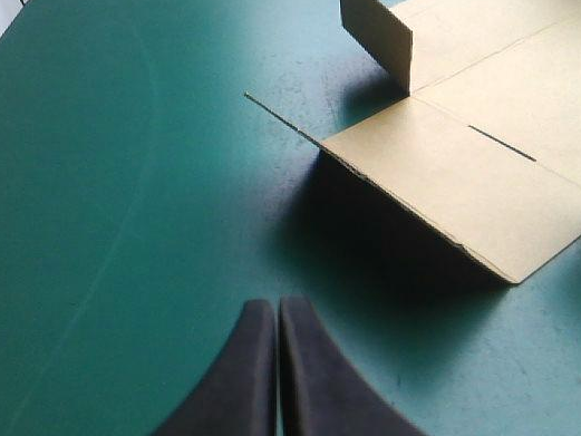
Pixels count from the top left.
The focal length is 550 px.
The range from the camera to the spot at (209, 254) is 35.7 centimeters.
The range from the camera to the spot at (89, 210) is 39.2 centimeters.
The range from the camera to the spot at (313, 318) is 10.4 centimeters.
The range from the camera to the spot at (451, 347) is 30.3 centimeters.
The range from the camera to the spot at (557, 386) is 28.5 centimeters.
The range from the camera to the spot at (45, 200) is 40.3 centimeters.
